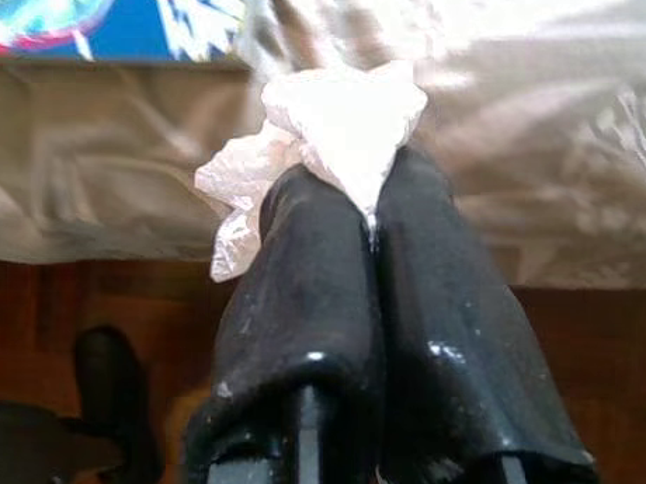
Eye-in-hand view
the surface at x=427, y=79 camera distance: 235 millimeters
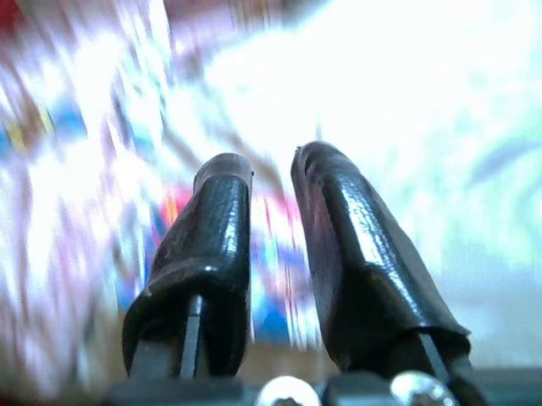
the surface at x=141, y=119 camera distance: 474 millimeters
